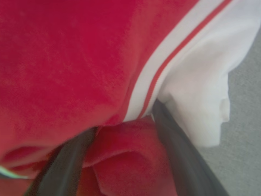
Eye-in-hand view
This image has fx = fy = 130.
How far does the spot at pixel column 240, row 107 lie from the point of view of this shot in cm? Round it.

10 cm.

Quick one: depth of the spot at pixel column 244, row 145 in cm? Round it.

Close to 10 cm.

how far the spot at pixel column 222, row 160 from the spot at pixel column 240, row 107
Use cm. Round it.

Somewhere around 4 cm.

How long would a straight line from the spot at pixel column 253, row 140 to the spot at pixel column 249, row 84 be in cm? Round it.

Estimated: 5 cm.

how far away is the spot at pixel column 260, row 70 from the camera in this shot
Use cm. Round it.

10 cm from the camera.

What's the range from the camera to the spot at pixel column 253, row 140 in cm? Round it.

Its depth is about 10 cm.

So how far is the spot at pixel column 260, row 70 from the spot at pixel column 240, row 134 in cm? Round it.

Straight line: 5 cm.

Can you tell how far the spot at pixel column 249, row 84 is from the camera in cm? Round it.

10 cm.

